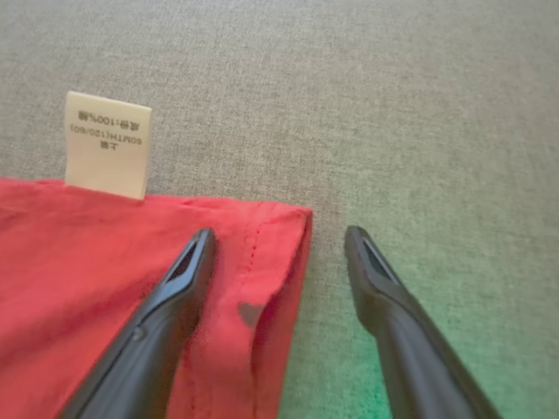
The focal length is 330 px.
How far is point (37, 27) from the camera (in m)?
0.168
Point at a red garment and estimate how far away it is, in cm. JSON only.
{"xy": [8, 268], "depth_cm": 10.9}
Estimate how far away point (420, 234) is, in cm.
11.9
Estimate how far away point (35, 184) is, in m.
0.120
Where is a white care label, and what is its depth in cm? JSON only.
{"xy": [108, 124], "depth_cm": 10.7}
